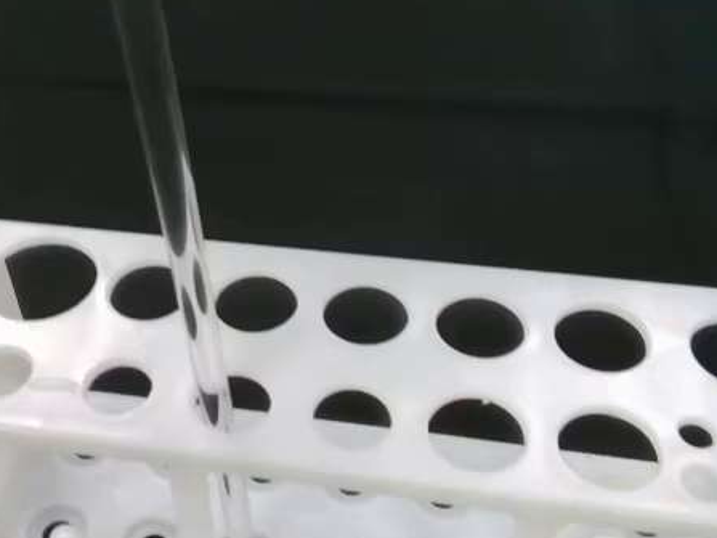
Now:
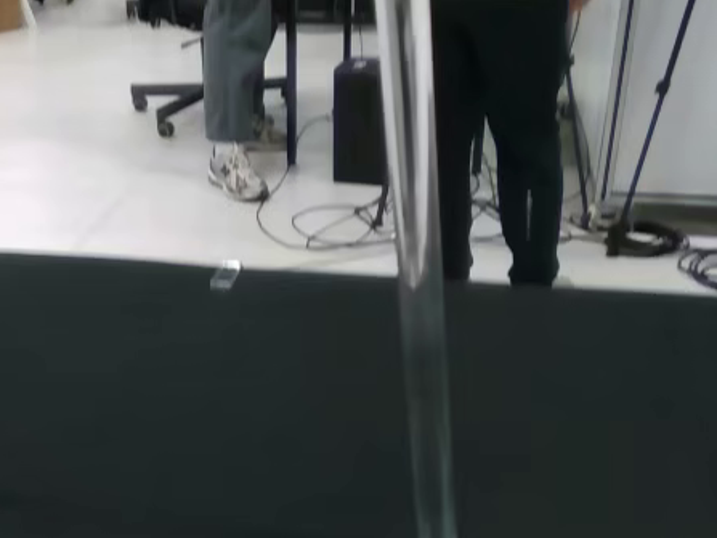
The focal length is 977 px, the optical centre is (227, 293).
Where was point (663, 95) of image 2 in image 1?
out of view
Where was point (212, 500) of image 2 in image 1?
[53, 55]
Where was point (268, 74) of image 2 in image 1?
out of view
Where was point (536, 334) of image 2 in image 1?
out of view
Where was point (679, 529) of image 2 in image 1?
[575, 55]
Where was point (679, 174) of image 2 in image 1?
out of view
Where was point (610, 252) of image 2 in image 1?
out of view
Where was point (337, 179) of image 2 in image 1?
out of view
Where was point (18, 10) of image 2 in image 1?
out of view
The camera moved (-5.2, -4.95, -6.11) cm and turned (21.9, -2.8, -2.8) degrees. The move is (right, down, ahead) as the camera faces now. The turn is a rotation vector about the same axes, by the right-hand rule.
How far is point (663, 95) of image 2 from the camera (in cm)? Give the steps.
Match in image 1: out of view, so can't triangulate
Depth by eye ≈ 252.6 cm
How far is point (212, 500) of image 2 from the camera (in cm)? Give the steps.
Match in image 1: (53, 55)
Lens distortion: small
With the camera's turn undone = (53, 55) rotated by (-21.9, 2.8, 2.8) degrees = (108, 427)
Shift in x = 108 - 212 = -104 px
Pixels from centre = 108 - 227 = -119 px
Depth = (focal length × move right - pixels from centre × move ahead) / shift = (977 × (-5.2) - (-119) × (-6.11)) / (-104) = (-5080.4 - 727.09) / (-104) = -5807.49 / (-104) = 55.8 cm
